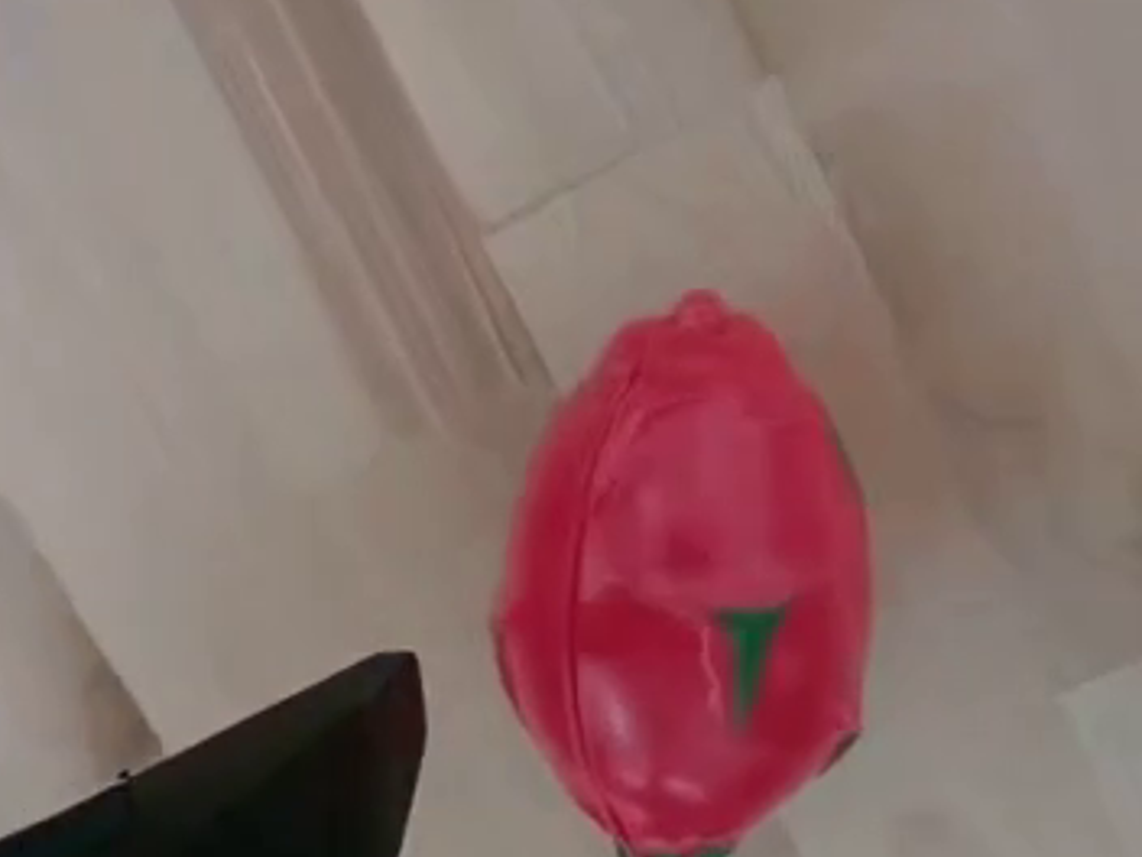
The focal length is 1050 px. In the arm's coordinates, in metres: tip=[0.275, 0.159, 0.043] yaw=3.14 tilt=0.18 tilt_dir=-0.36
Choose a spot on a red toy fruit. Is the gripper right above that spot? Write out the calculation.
Red toy fruit: pixel (682, 589)
Where the gripper would land: (789, 674)
Gap right in the picture ≈ -0.011 m
Gap up in the picture ≈ 0.010 m
Picture right, in the arm's axes = (cos(yaw), sin(yaw)) = (cos(3.14), sin(3.14)) = (-1.000, 0.002)
Picture up, in the arm's axes = (-sin(yaw), cos(yaw)) = (-0.002, -1.000)
Move = gap right × picture right + gap up × picture up = -0.011 × (-1.000, 0.002) + 0.010 × (-0.002, -1.000) = (0.011, -0.010) m
New position = tip + move = (0.275, 0.159) + (0.011, -0.010) = (0.286, 0.149) m
Length of the move = √(0.011² + (-0.010)²) = 0.015 m
Lined up (within 0.02 m)? 0.015 < 0.02, so yes
